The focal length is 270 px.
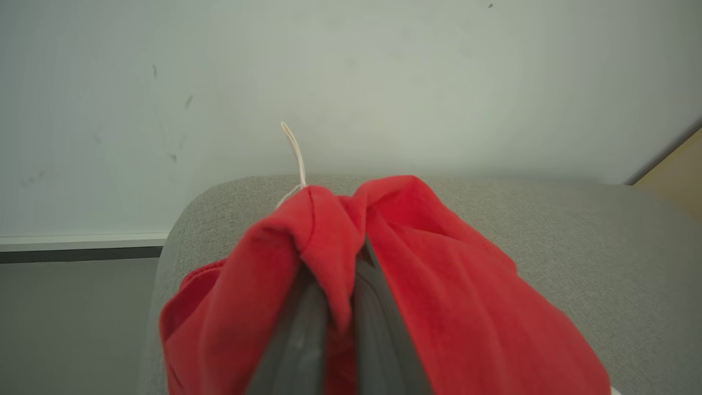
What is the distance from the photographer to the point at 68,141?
328 millimetres

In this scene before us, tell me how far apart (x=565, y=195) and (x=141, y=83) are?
1.898 ft

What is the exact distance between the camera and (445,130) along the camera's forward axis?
42.8 cm

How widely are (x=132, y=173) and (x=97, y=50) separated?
17.1cm

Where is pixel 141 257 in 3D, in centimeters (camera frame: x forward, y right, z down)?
(49.6, -40.2, 7.3)

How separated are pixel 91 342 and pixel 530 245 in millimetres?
630

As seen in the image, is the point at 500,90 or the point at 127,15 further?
the point at 500,90

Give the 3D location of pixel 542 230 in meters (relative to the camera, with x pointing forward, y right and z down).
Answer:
(0.290, 0.214, 0.012)

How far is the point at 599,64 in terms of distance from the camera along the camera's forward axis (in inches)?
14.68

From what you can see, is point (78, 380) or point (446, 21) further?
point (78, 380)

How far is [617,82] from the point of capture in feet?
1.31

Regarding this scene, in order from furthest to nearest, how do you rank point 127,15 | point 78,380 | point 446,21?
point 78,380
point 446,21
point 127,15

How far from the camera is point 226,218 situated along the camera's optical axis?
0.23 metres

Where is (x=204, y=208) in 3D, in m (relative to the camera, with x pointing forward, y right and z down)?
(0.252, -0.141, -0.010)

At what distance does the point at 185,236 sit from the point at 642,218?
61.1cm

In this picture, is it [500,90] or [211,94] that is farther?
[500,90]

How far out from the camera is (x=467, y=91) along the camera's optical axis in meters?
0.38

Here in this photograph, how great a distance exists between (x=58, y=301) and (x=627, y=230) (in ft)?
2.87

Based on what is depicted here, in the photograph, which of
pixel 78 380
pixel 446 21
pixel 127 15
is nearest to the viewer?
pixel 127 15

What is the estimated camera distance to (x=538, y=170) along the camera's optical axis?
0.53 m

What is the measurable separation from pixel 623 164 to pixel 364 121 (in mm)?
627

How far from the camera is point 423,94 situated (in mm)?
374

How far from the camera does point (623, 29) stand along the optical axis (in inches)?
13.23
